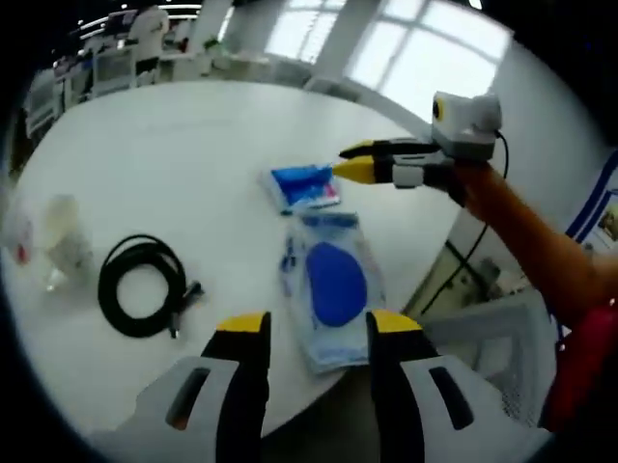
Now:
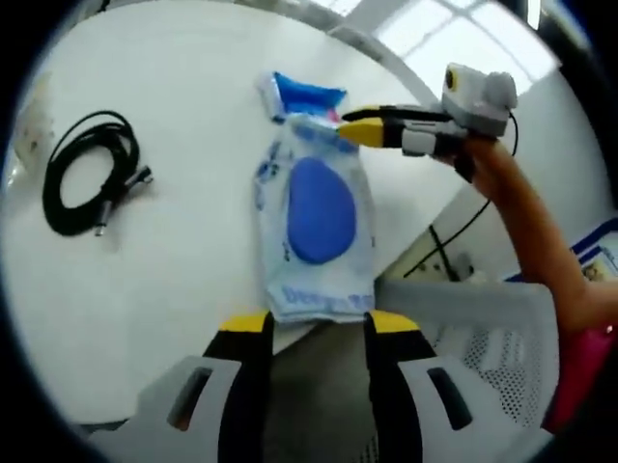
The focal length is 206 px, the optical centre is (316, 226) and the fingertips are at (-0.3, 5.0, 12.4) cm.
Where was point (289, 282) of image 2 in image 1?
[320, 345]
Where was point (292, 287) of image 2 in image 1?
[323, 348]
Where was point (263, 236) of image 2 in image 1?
[295, 316]
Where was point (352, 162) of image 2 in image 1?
[355, 234]
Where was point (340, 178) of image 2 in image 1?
[347, 253]
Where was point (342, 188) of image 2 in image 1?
[349, 261]
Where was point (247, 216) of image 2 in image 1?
[281, 304]
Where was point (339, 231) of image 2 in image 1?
[353, 296]
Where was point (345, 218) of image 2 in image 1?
[355, 284]
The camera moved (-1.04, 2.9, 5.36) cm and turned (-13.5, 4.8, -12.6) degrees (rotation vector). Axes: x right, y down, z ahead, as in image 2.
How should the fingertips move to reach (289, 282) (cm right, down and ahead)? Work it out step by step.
In image 1: (320, 345)
Lens distortion: too large to triangulate
Depth by eye ≈ 14.9 cm
Right of the camera ≈ -2.1 cm
Down from the camera ≈ 4.2 cm
From the fingertips = (right, down, depth) - fingertips = (-2.1, 4.2, 14.9) - (-0.3, 5.0, 12.4) = (-1.8, -0.8, 2.5) cm
Would closing now pinch that exact spot? no
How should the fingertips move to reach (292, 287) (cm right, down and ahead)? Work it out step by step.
In image 1: (323, 348)
Lens distortion: too large to triangulate
Depth by eye ≈ 14.5 cm
Right of the camera ≈ -1.8 cm
Down from the camera ≈ 4.5 cm
From the fingertips = (right, down, depth) - fingertips = (-1.8, 4.5, 14.5) - (-0.3, 5.0, 12.4) = (-1.5, -0.5, 2.1) cm
Would closing now pinch that exact spot? no
